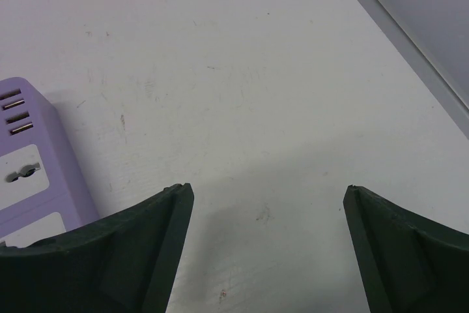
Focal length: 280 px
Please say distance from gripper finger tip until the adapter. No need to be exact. 13 centimeters
